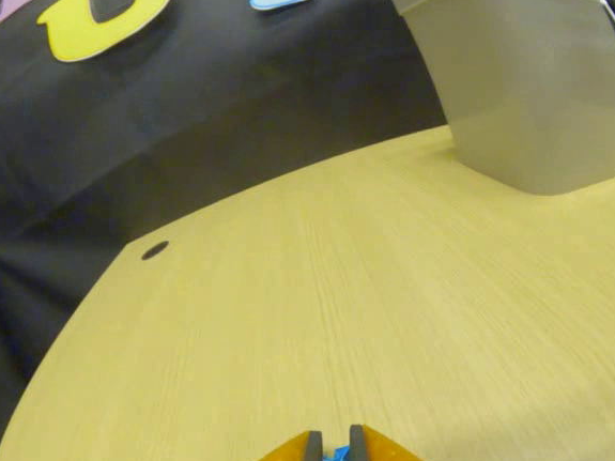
From where the picture was taken, point x=225, y=107 is about 62.9 cm away.
In this image, the depth of point x=61, y=140 is roughly 61.6 cm.
Seen from the camera, point x=113, y=323 lies at a depth of 36.4 cm.
In this image, the depth of point x=111, y=146 is roughly 64.0 cm.
